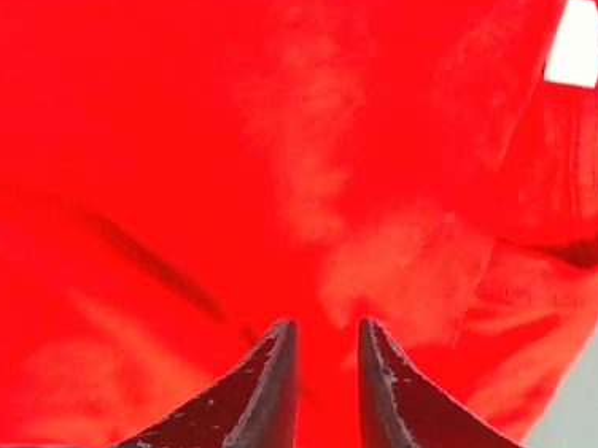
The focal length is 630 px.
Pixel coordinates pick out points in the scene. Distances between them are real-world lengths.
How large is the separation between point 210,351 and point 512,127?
0.406ft

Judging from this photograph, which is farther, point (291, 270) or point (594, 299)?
point (594, 299)

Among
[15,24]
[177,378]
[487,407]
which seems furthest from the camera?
[487,407]

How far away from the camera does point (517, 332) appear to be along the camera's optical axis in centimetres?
23.3

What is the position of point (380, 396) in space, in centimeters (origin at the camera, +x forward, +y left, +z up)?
(9.5, -1.3, -2.7)

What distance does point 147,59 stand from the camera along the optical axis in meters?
0.17

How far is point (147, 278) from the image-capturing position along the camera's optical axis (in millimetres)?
191

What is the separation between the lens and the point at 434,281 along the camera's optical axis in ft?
0.71

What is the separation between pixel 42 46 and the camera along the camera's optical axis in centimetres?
16.0

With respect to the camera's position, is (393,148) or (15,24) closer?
(15,24)

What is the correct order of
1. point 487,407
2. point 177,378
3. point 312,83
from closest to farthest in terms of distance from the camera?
point 312,83
point 177,378
point 487,407

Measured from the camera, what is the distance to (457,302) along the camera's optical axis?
223 millimetres

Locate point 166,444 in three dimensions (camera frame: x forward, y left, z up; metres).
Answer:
(0.075, 0.016, -0.027)

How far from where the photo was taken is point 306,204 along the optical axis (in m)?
0.20

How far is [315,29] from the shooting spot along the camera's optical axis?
0.576 feet

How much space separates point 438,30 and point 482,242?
2.98 inches

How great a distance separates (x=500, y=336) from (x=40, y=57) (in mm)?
180

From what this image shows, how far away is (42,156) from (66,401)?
0.273 ft

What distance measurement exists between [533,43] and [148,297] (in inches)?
5.62

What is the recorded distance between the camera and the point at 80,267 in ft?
0.60

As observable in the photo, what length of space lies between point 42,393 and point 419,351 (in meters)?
0.13

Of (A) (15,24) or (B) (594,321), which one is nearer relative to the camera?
(A) (15,24)

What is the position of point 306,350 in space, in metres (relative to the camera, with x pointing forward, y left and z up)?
(0.215, -0.003, -0.044)
